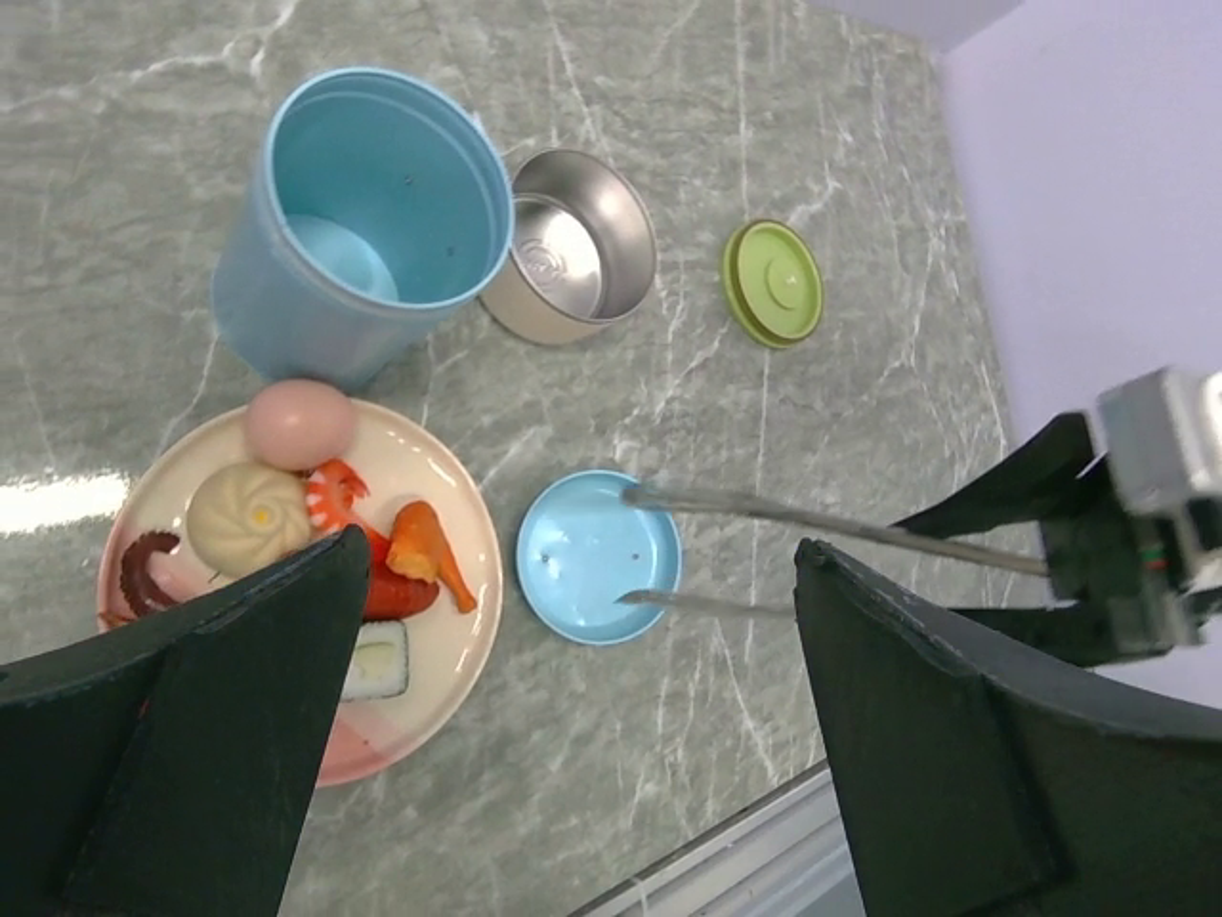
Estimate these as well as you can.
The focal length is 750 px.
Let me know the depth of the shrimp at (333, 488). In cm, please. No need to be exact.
About 40 cm.
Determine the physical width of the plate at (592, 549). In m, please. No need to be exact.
About 0.11 m.
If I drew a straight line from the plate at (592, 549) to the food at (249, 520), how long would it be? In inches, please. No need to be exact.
About 9 in.
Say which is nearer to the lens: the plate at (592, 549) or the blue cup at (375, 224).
The blue cup.
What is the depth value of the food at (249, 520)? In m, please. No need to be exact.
About 0.36 m.
